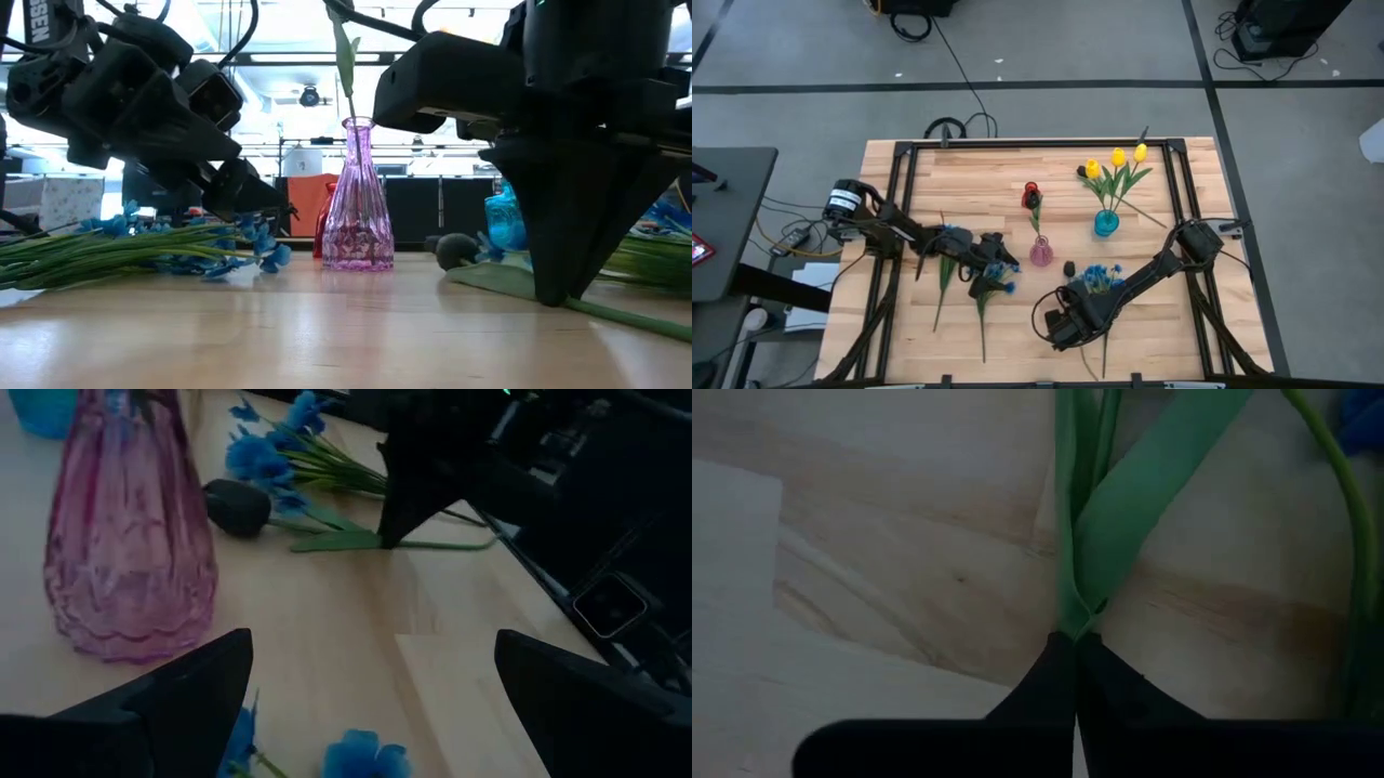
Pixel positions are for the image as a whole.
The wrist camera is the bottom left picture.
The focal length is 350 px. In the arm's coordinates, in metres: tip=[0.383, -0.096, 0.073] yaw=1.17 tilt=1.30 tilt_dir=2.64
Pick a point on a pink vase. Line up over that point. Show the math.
Pink vase: pixel (124, 551)
Spot straight below the gripper: (325, 745)
Offset right in the picture ≈ -0.091 m
Offset up in the picture ≈ 0.032 m
Picture right, in the arm's axes = (cos(yaw), sin(yaw)) = (cos(1.17), sin(1.17)) = (0.390, 0.921)
Picture up, in the arm's axes = (-sin(yaw), cos(yaw)) = (-0.921, 0.390)
Move = offset right × picture right + offset up × picture up = -0.091 × (0.390, 0.921) + 0.032 × (-0.921, 0.390) = (-0.065, -0.071) m
Goal = tip + move = (0.383, -0.096) + (-0.065, -0.071) = (0.318, -0.167) m
Length of the move = √((-0.065)² + (-0.071)²) = 0.096 m
Lined up already (within 0.02 m)? 0.096 ≥ 0.02, so no
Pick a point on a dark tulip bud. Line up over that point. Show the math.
Dark tulip bud: pixel (238, 506)
Spot straight below the gripper: (325, 745)
Offset right in the picture ≈ -0.074 m
Offset up in the picture ≈ 0.140 m
Picture right, in the arm's axes = (cos(yaw), sin(yaw)) = (cos(1.17), sin(1.17)) = (0.390, 0.921)
Picture up, in the arm's axes = (-sin(yaw), cos(yaw)) = (-0.921, 0.390)
Move = offset right × picture right + offset up × picture up = -0.074 × (0.390, 0.921) + 0.140 × (-0.921, 0.390) = (-0.158, -0.014) m
Goal = tip + move = (0.383, -0.096) + (-0.158, -0.014) = (0.225, -0.110) m
Length of the move = √((-0.158)² + (-0.014)²) = 0.159 m
Lined up already (within 0.02 m)? 0.159 ≥ 0.02, so no
